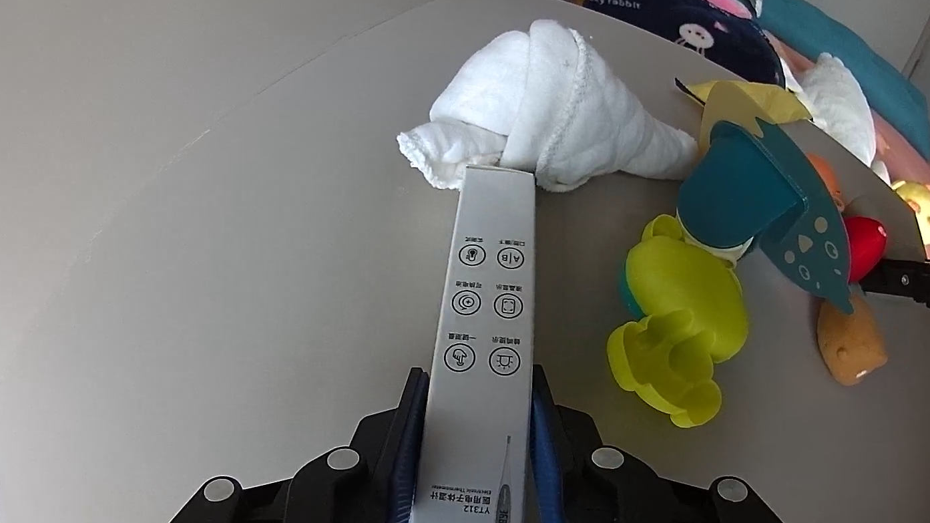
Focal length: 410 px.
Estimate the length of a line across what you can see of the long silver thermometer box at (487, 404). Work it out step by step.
Real size ≈ 2.6 cm
Opposite edges: (427, 399), (530, 409)
Size in the image = √((530 - 427)² + (409 - 399)²) = 103 px
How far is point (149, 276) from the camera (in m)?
0.14
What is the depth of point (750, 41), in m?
0.37
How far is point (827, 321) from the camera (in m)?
0.14
